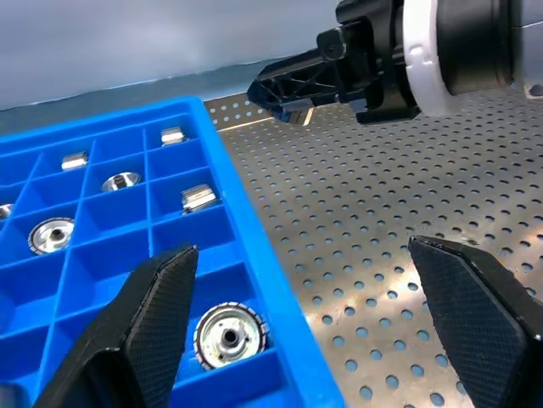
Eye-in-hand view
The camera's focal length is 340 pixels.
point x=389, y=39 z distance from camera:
0.135 meters.
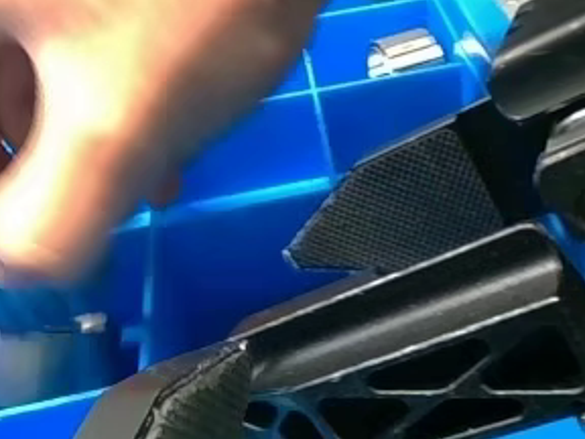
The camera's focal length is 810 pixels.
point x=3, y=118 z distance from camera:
0.186 meters.
